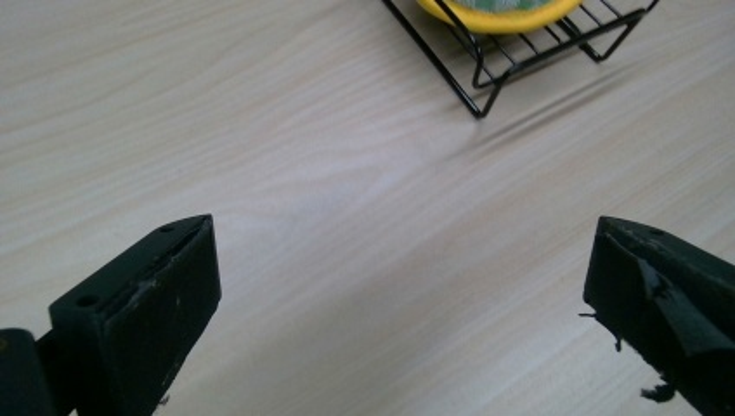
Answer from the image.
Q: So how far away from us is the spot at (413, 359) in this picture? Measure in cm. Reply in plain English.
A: The distance from the camera to the spot at (413, 359) is 18.1 centimetres.
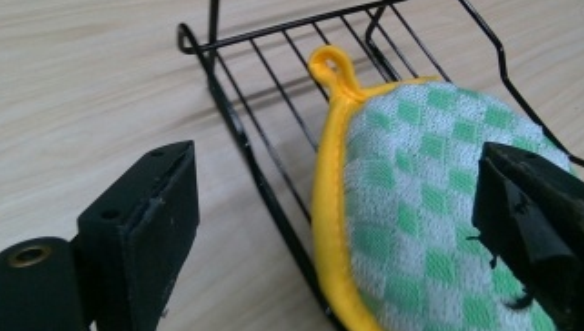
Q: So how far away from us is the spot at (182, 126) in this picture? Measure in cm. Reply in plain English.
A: The distance from the camera to the spot at (182, 126) is 19.3 centimetres.
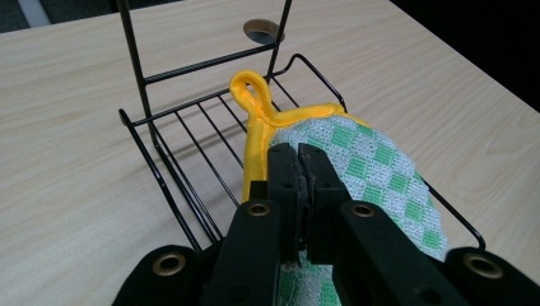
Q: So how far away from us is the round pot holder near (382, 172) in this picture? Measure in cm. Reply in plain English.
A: The distance from the camera to the round pot holder near (382, 172) is 13.9 centimetres.
